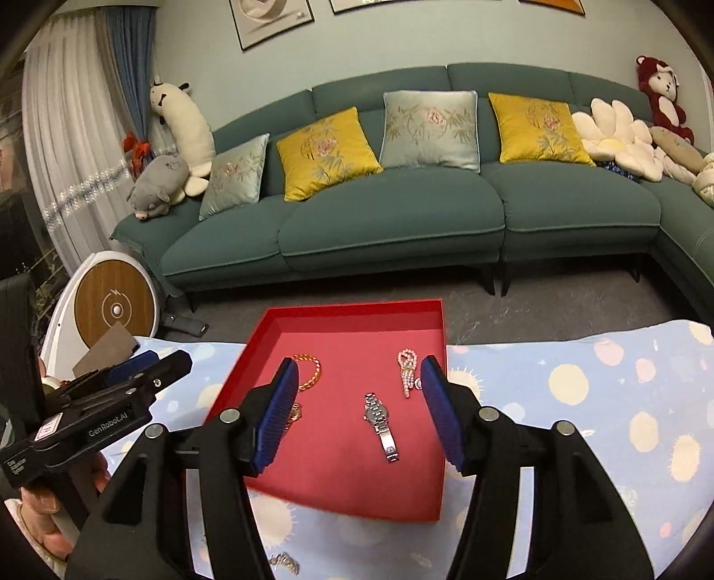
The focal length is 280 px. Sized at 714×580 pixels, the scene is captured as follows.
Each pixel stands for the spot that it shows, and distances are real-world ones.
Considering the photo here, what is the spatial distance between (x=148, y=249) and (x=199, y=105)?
3.544ft

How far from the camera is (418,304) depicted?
0.317 meters

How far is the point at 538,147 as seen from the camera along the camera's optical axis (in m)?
0.773

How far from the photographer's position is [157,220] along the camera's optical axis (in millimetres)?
1055

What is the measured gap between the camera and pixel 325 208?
871mm

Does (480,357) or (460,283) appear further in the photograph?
(460,283)

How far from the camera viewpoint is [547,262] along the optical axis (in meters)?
0.932

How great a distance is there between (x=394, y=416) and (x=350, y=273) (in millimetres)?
650

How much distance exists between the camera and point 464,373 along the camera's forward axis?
10.66 inches

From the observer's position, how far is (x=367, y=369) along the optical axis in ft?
1.022

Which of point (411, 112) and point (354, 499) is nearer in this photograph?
point (354, 499)

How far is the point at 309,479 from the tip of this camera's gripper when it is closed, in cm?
17.4

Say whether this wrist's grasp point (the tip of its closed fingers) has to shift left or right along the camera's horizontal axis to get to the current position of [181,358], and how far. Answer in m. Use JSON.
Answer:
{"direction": "left", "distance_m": 0.123}

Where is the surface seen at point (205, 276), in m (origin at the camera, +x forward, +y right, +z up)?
(0.978, -0.609, 0.052)

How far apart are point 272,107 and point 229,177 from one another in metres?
0.481

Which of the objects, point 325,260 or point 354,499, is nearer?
point 354,499

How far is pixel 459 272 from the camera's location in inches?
40.72

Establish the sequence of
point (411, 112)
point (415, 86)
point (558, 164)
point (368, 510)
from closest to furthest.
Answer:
point (368, 510), point (558, 164), point (411, 112), point (415, 86)

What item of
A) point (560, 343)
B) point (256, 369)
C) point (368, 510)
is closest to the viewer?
point (368, 510)

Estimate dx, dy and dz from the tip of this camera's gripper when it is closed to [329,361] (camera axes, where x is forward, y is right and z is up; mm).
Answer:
(205, -36, -54)

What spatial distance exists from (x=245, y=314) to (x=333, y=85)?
1.209m

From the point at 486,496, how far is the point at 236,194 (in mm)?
1344

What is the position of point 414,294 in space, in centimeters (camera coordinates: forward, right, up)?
(99.9, 20.9, -1.9)

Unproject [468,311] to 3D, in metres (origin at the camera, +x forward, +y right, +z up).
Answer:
(0.865, 0.370, -0.073)

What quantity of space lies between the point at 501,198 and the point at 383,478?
2.494 feet

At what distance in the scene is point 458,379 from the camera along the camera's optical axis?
0.876 feet

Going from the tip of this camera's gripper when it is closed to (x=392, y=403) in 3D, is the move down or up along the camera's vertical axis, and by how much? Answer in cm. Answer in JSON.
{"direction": "down", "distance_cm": 8.2}
